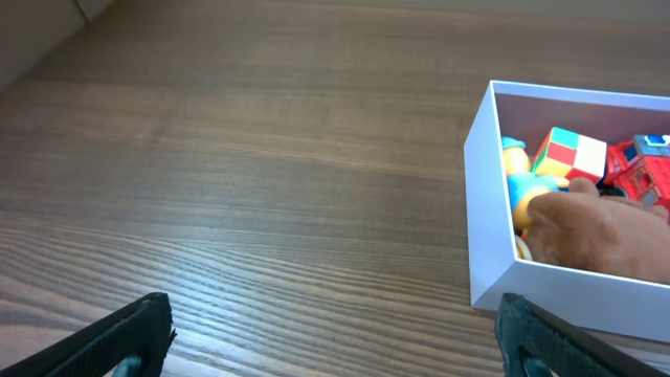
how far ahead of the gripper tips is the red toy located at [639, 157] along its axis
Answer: 213 mm.
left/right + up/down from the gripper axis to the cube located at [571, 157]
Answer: Right by 221 mm, down by 40 mm.
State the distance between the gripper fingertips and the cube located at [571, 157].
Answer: 319 mm.
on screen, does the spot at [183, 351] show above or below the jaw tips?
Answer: Below.
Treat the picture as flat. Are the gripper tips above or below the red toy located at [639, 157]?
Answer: Below.
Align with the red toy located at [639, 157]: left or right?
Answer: Right.
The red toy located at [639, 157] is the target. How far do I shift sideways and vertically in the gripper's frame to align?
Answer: Right by 272 mm, down by 35 mm.
